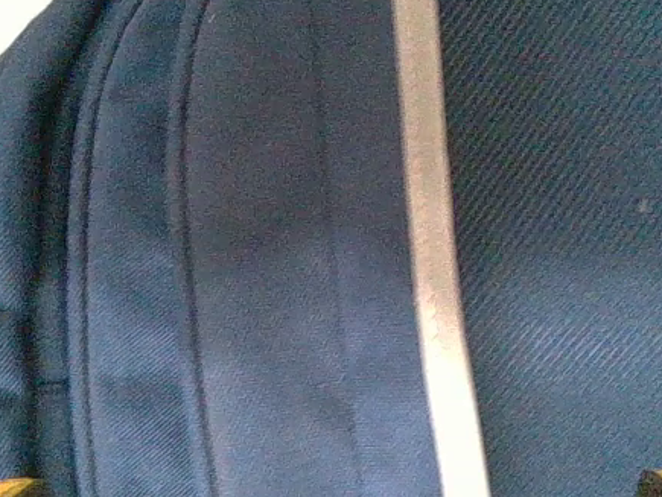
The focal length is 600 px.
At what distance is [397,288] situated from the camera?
12.6 cm

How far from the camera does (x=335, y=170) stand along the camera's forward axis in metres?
0.13

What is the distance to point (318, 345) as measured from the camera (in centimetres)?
13.0

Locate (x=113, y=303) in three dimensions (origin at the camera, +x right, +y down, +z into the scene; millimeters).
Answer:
(-51, 13, 139)

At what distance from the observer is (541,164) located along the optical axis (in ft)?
0.44

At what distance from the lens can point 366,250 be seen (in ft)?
0.42

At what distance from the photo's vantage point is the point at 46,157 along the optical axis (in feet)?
0.47

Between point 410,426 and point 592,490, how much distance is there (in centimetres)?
4.8

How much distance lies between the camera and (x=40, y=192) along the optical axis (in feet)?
0.47

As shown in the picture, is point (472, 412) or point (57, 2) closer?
point (472, 412)

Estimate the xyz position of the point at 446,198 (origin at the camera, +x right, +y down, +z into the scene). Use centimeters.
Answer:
(2.4, -1.1, 12.6)

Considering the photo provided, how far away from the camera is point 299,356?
12.9 centimetres

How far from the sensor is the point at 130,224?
0.14m

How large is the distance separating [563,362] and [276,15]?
102 millimetres

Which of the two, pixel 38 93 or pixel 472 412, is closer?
pixel 472 412

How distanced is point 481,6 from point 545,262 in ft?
0.20

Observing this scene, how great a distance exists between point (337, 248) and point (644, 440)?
83mm

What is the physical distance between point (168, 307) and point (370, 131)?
6.1cm

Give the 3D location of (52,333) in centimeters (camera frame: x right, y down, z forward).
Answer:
(-6.6, 2.0, 14.0)

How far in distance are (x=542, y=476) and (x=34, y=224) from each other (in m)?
0.13
